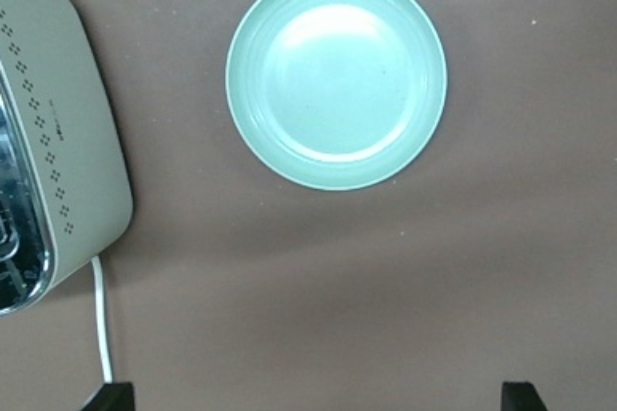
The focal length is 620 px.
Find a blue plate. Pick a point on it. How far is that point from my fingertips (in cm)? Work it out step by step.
Where the fingertips would meet: at (321, 394), depth ~ 16.4 cm
Blue plate: at (334, 58), depth ~ 56.9 cm
Ahead = object depth - fingertip depth = 56.9 - 16.4 = 40.5 cm
Right of the fingertips ~ -1.3 cm
Down from the fingertips ~ -15.6 cm
Total distance = sqrt(ahead**2 + right**2 + down**2) = sqrt(40.5**2 + (-1.3)**2 + (-15.6)**2) = 43.4 cm
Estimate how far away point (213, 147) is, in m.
0.588
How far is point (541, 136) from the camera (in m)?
0.589
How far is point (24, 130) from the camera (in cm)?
41.4
